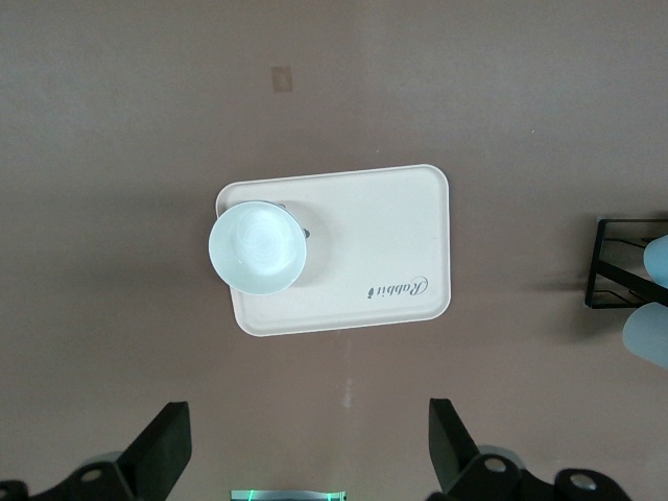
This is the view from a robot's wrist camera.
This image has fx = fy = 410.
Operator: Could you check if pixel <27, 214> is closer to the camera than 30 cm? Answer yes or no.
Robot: No.
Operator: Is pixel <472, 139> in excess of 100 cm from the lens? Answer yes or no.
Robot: No.
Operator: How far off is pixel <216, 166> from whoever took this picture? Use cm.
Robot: Approx. 52.4 cm.
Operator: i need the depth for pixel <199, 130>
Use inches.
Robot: Approx. 20.1 in.
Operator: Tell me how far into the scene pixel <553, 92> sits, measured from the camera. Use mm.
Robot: Approx. 511 mm.
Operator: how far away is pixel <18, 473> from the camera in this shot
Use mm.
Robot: Approx. 646 mm.
